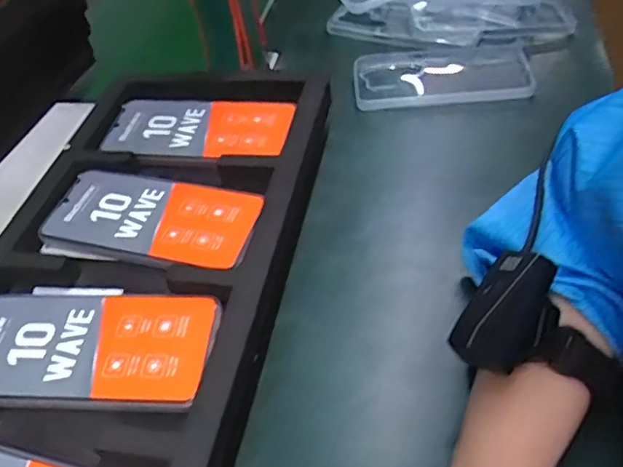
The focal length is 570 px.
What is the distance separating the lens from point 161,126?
51.8cm

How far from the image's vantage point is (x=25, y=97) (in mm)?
604

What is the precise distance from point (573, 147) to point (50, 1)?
50.6 centimetres

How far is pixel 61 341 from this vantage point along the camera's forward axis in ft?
1.24

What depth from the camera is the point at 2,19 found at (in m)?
0.53

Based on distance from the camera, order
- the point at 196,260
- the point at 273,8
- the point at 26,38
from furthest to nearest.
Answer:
the point at 273,8 → the point at 26,38 → the point at 196,260

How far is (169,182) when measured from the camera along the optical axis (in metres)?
0.47

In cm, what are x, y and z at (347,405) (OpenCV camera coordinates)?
(2.3, 11.0, 36.6)

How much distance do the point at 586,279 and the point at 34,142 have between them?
0.54 metres

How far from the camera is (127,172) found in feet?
1.55

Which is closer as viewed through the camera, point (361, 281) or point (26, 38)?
point (361, 281)

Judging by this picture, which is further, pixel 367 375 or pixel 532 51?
pixel 532 51

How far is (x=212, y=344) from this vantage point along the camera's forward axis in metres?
0.37

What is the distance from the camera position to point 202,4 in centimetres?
51.6

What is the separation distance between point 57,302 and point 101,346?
0.06 m

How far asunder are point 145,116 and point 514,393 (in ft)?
1.29

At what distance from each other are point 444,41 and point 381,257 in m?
0.30

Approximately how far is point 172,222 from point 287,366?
0.473 feet

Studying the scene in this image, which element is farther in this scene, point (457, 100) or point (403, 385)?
point (457, 100)

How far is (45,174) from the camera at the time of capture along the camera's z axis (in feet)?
1.61

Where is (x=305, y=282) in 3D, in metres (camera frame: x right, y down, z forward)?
(-0.005, 0.036, 0.420)

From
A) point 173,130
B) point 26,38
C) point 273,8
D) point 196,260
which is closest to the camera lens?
point 196,260

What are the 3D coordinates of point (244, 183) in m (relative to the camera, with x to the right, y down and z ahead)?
(-0.053, -0.039, 0.453)
